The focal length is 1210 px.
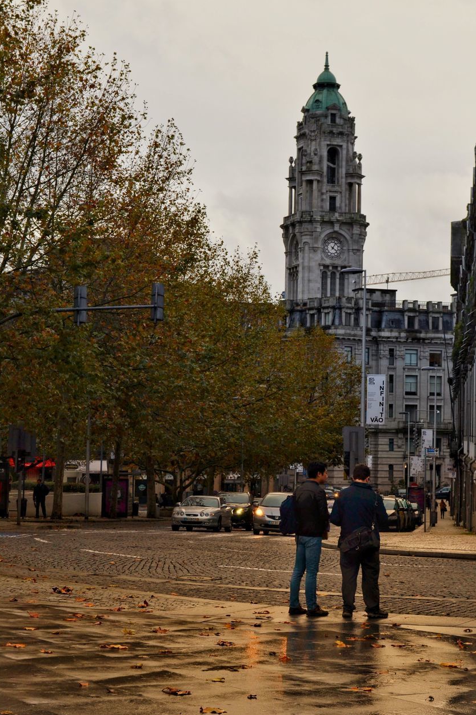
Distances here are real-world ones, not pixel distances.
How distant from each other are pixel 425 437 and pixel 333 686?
5389 centimetres

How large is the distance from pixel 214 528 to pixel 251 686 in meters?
33.7

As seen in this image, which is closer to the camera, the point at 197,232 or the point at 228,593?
the point at 228,593

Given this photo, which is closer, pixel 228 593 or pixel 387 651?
pixel 387 651

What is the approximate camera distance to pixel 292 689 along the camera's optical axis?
8.68 metres

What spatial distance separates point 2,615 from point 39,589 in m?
3.61

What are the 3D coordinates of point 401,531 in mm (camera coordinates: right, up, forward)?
(6414, -6829, 47632)

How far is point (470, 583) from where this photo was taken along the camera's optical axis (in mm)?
19972

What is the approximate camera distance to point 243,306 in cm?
7200

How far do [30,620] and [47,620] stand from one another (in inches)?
8.0

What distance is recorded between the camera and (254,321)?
72747 millimetres

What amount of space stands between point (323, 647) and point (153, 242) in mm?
34591

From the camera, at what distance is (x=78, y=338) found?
31345 mm

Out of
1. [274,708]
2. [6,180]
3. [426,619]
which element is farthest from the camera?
[6,180]

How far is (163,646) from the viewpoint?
10.8m

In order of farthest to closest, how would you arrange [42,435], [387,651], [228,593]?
[42,435] > [228,593] > [387,651]

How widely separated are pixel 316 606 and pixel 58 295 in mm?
22519

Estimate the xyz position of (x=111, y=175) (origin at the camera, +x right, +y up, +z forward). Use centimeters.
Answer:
(-415, 594, 3971)

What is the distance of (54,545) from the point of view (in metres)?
27.8

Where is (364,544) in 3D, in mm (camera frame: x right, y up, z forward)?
(1489, -2197, 14245)

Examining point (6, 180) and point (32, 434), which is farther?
point (32, 434)

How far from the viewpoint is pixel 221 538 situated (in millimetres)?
35508

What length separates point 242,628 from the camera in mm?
12543
